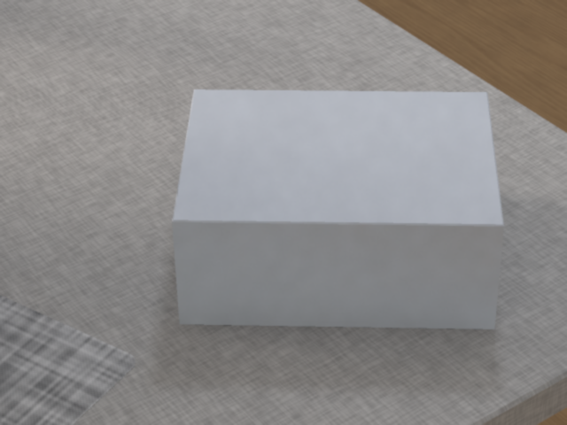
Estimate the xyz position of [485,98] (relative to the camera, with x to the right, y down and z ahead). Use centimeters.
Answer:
(12.4, -7.0, 92.9)

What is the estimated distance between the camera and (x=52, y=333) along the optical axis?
2.873 ft

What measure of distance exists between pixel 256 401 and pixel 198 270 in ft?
0.27

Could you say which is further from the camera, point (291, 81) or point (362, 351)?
point (291, 81)

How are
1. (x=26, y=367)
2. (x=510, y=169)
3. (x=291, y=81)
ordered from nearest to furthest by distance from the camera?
1. (x=26, y=367)
2. (x=510, y=169)
3. (x=291, y=81)

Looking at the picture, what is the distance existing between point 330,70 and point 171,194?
18.4 centimetres

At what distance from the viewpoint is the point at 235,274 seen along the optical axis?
0.86 meters

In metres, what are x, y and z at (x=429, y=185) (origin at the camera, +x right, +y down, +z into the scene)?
(0.082, -0.015, 0.858)

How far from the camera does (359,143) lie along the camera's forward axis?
892mm

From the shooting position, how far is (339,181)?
86.2 cm

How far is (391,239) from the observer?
2.744ft

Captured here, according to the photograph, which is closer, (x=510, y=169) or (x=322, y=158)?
(x=322, y=158)

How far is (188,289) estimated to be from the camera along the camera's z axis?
864 mm

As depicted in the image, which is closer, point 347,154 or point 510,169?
point 347,154

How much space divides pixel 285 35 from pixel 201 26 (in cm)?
6.6

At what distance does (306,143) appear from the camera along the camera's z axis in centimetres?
89.3

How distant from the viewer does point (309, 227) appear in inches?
32.83

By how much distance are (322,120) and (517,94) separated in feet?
5.90

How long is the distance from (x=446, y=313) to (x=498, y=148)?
190mm

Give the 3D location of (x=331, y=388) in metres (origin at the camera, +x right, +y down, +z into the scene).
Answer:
(0.027, 0.097, 0.837)

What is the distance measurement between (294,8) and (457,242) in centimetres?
39.3

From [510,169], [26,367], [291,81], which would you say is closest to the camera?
[26,367]

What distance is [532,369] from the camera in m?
0.85
